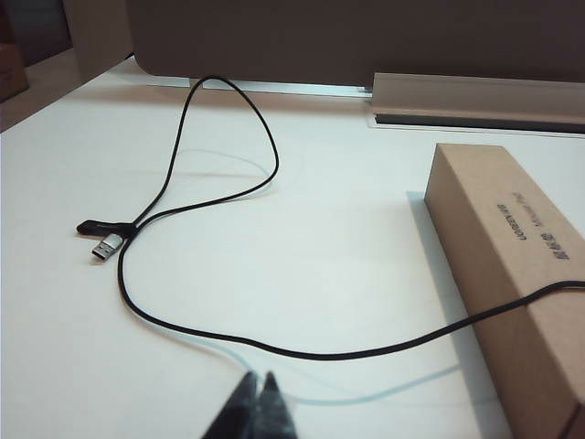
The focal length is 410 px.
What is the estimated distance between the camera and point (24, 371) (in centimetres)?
25.9

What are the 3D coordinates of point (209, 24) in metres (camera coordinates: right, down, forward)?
(-0.154, -0.333, 0.708)

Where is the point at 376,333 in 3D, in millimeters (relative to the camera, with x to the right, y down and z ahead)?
(54, 80, 295)

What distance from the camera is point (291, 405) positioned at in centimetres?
24.6

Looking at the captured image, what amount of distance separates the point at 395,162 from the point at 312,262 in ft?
0.79

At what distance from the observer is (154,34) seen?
727 mm

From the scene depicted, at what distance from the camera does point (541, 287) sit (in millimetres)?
241

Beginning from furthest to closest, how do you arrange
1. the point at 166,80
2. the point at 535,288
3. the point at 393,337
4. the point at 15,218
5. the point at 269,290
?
the point at 166,80 → the point at 15,218 → the point at 269,290 → the point at 393,337 → the point at 535,288

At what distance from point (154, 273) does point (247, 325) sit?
97mm

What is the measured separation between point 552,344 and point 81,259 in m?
0.34

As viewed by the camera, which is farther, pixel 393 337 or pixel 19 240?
pixel 19 240

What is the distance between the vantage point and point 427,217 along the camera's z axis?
0.43 m

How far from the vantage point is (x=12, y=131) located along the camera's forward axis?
0.58 meters

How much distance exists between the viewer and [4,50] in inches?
54.37

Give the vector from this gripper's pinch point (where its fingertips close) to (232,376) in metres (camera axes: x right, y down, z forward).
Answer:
(-0.033, 0.060, 0.167)

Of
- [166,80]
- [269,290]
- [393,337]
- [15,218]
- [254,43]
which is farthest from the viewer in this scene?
[166,80]

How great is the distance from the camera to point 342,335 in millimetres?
292

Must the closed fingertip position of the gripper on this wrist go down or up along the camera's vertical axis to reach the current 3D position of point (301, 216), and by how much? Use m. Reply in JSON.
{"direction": "up", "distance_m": 0.042}

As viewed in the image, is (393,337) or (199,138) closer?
(393,337)

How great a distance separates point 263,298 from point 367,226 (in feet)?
0.47

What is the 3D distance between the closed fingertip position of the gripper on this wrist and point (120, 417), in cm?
18.5

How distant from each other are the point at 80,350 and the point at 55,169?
29.6cm

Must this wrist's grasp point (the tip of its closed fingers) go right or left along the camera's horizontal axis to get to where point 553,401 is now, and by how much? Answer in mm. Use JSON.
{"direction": "right", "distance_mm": 129}

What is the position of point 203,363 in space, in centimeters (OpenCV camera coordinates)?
(-6.3, 9.2, 26.9)

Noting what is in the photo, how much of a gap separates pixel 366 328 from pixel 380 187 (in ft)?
0.73

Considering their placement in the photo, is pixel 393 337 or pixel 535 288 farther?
pixel 393 337

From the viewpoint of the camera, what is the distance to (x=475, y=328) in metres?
0.30
